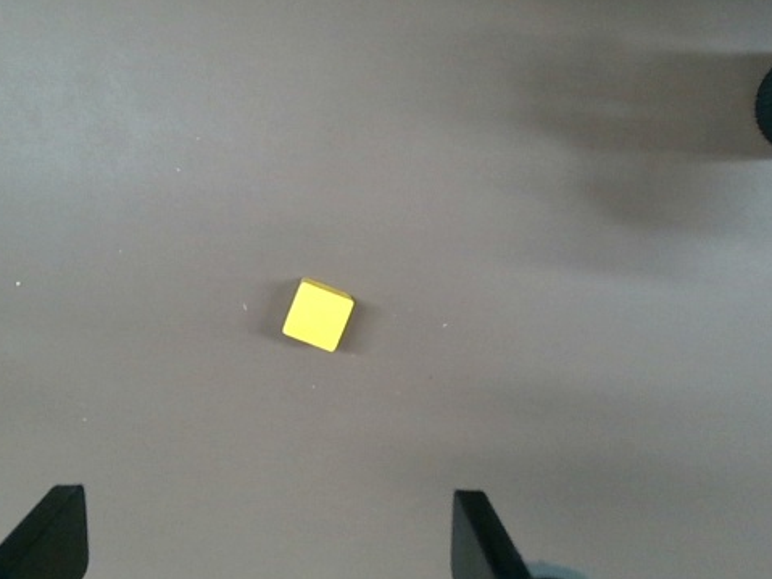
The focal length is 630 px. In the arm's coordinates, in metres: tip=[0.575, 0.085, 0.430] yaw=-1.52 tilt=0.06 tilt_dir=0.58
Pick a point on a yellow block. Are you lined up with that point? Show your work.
Yellow block: pixel (321, 308)
Going straight down, the gripper lands at: (314, 319)
Offset right in the image ≈ 0.006 m
Offset up in the image ≈ 0.009 m
Image right, in the arm's axes = (cos(yaw), sin(yaw)) = (cos(-1.52), sin(-1.52)) = (0.051, -0.999)
Image up, in the arm's axes = (-sin(yaw), cos(yaw)) = (0.999, 0.051)
Move = offset right × image right + offset up × image up = 0.006 × (0.051, -0.999) + 0.009 × (0.999, 0.051) = (0.009, -0.006) m
New position = tip + move = (0.575, 0.085) + (0.009, -0.006) = (0.584, 0.079) m
Distance to move = √(0.009² + (-0.006)²) = 0.011 m
Lined up (within 0.02 m)? 0.011 < 0.02, so yes
